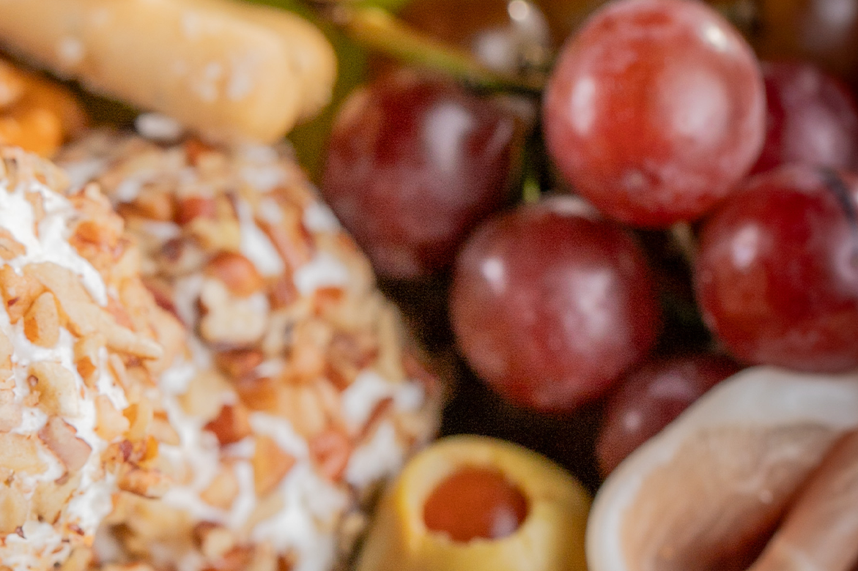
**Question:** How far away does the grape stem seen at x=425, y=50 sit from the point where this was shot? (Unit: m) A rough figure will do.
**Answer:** 0.22 metres

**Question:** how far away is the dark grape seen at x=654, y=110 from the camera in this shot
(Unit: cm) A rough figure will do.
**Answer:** 20 centimetres

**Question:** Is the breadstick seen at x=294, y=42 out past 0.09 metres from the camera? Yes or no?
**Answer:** Yes

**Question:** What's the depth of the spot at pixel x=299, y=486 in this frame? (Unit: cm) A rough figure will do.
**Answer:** 20 centimetres

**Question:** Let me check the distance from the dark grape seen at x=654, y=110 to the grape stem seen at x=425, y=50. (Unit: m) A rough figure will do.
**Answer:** 0.03 metres

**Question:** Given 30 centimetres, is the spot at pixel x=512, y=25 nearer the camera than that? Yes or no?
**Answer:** Yes

